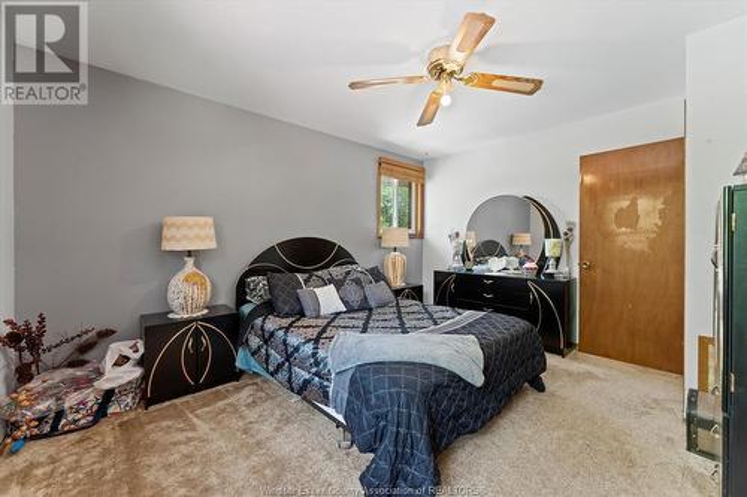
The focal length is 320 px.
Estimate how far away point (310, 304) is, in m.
2.836
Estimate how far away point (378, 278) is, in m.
3.688
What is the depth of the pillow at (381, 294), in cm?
324.2
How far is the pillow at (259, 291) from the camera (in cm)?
309.6
